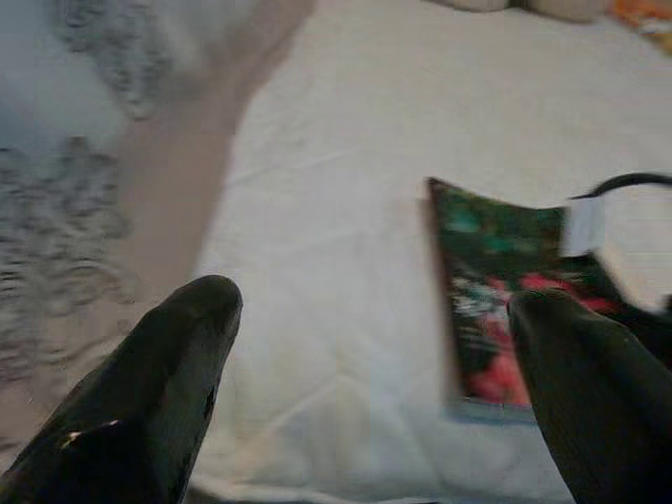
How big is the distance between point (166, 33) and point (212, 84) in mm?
111

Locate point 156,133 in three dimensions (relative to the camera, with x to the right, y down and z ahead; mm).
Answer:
(-135, -89, 318)

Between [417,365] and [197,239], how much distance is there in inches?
6.94

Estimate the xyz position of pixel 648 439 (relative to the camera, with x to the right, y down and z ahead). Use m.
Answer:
(0.043, 0.026, 0.058)

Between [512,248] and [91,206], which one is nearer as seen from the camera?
[91,206]

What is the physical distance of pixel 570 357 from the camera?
0.075 meters

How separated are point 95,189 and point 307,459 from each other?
7.85 inches

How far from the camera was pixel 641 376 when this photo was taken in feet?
0.205

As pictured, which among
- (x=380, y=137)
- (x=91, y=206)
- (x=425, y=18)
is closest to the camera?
(x=91, y=206)

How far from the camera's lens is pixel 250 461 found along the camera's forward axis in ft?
0.799

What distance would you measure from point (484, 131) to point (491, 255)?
0.251m

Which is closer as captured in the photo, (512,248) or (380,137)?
(512,248)

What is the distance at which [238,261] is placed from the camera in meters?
0.307

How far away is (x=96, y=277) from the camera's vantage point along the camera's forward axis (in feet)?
0.745

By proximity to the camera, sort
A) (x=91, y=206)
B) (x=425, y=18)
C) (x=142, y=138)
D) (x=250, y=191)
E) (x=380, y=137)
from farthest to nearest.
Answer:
(x=425, y=18), (x=380, y=137), (x=250, y=191), (x=142, y=138), (x=91, y=206)

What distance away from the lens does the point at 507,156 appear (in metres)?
0.488

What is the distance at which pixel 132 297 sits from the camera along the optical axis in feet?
0.783

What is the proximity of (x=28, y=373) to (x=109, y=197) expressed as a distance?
113mm

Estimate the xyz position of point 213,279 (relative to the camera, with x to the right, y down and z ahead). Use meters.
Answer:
(-0.028, 0.006, 0.098)

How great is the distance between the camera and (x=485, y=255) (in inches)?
13.17

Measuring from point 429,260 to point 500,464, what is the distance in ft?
0.484

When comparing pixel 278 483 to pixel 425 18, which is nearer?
pixel 278 483

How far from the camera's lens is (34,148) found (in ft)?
0.665
